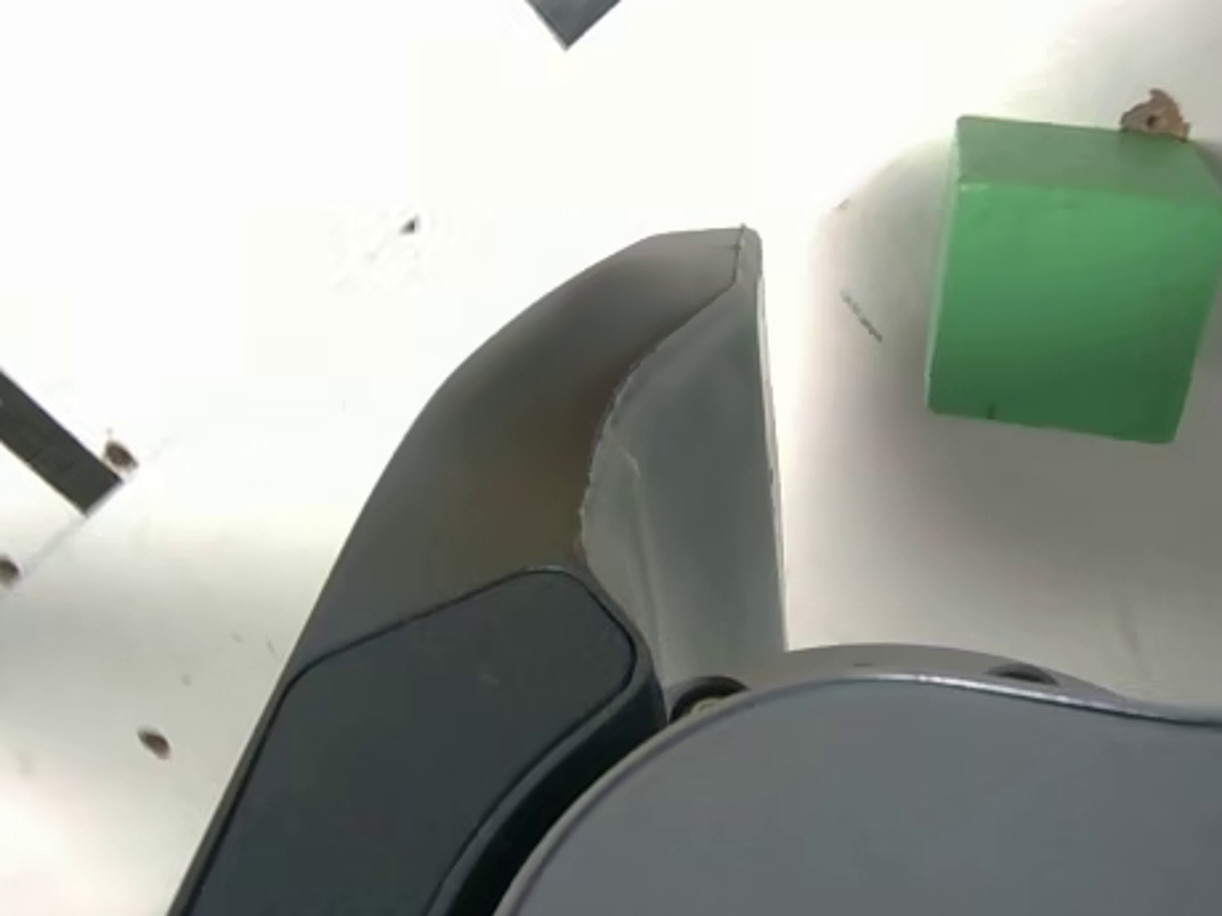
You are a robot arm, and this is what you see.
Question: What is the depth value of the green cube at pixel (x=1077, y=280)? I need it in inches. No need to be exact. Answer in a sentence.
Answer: The distance between the lens and the green cube at pixel (x=1077, y=280) is 6 inches.

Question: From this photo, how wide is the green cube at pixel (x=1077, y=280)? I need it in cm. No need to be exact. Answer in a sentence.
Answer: Measured across, the green cube at pixel (x=1077, y=280) comes to 4 centimeters.

